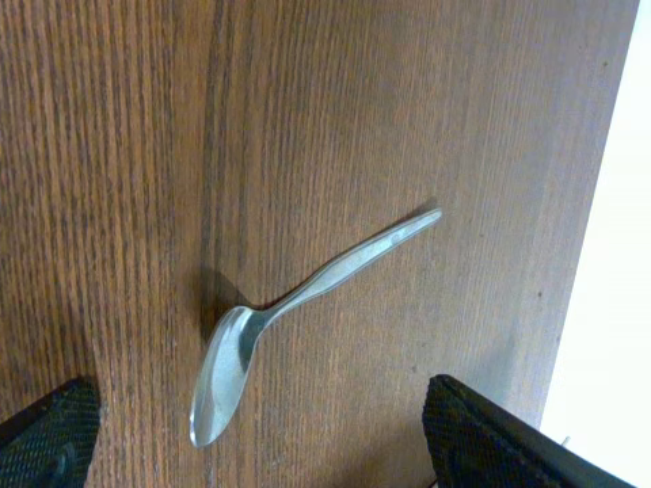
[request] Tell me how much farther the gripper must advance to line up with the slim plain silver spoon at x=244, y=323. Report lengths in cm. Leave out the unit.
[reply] 3.2
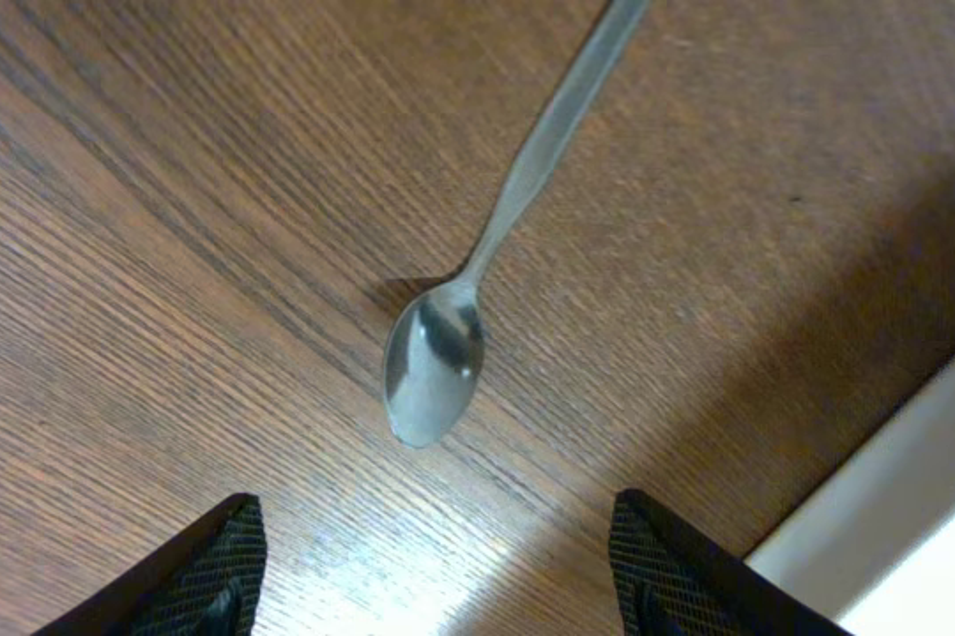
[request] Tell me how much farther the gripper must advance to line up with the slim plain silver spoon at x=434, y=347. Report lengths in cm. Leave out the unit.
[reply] 5.2
